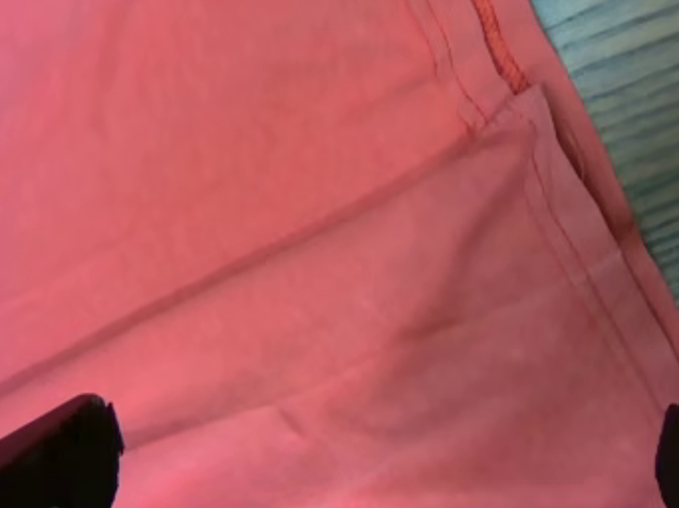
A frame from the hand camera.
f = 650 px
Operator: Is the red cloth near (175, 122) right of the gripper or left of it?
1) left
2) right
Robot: 1
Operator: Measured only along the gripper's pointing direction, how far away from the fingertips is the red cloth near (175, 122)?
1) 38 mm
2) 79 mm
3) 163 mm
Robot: 3
